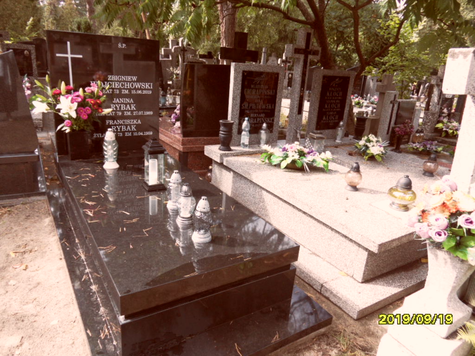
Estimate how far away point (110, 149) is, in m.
2.394
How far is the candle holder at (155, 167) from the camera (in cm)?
215.0
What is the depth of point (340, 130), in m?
4.585
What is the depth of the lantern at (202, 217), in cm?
161.2
